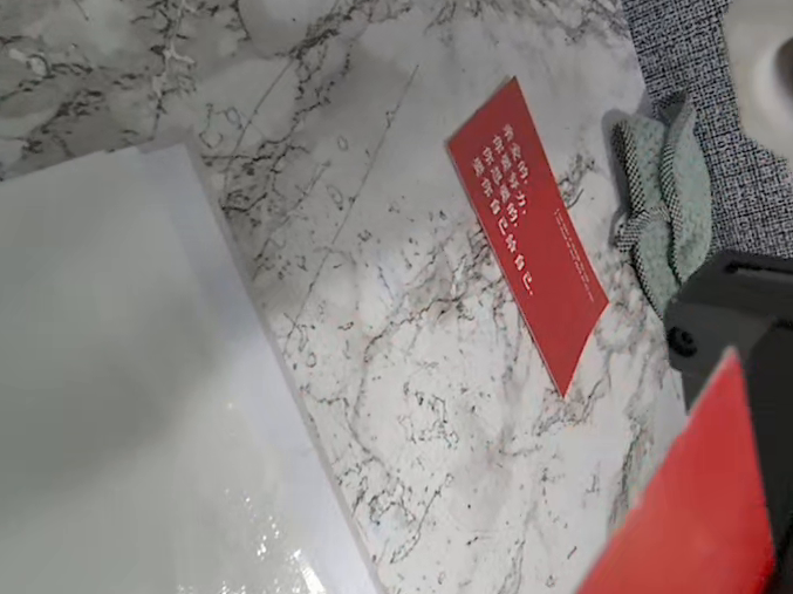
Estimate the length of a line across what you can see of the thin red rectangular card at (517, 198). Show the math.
Actual span ≈ 13.9 cm
Edges: (480, 109), (581, 353)
Span in the image = sqrt((581 - 480)^2 + (353 - 109)^2) = 264 px
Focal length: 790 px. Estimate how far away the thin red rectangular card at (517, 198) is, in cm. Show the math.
Distance from the camera = focal length * actual span / span in the image = 790 * 13.9 / 264 = 41.6 cm
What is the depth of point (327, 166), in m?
0.291
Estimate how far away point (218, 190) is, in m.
0.246
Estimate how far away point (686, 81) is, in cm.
68.4
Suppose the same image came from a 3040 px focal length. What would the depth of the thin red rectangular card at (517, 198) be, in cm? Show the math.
Distance from the camera = focal length * actual span / span in the image = 3040 * 13.9 / 264 = 160.1 cm
